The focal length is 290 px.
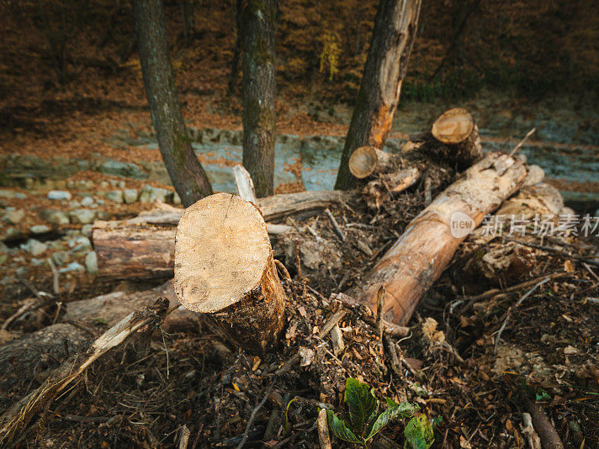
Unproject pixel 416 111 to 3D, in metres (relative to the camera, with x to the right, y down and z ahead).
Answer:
(3.28, -3.19, 8.27)

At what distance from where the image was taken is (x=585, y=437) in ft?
5.42

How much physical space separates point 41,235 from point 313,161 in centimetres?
583

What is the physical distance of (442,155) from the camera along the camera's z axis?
12.0ft

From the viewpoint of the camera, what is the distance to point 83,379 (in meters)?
1.96

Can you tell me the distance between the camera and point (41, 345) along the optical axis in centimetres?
228

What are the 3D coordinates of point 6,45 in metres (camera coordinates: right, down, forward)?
(-7.21, -4.40, 7.24)

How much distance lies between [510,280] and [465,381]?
3.58 feet

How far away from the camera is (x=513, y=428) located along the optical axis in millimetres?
1774

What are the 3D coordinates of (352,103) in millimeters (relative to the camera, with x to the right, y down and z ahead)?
(1493, -3378, 8214)

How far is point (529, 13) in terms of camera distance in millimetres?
8418

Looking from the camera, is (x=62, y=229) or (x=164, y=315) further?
(x=62, y=229)

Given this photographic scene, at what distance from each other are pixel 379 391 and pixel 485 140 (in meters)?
8.44

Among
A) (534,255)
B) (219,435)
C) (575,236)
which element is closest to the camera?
(219,435)

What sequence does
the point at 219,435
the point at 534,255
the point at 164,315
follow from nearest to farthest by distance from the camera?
the point at 219,435
the point at 164,315
the point at 534,255

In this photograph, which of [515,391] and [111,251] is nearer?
[515,391]

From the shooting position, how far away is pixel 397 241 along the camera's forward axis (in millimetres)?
2872

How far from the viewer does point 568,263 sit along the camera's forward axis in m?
2.69

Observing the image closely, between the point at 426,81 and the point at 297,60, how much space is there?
3641 millimetres

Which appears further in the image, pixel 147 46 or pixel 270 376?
pixel 147 46

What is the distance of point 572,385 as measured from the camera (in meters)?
1.85

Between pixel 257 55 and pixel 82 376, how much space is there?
3686 millimetres

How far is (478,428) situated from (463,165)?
3.04m
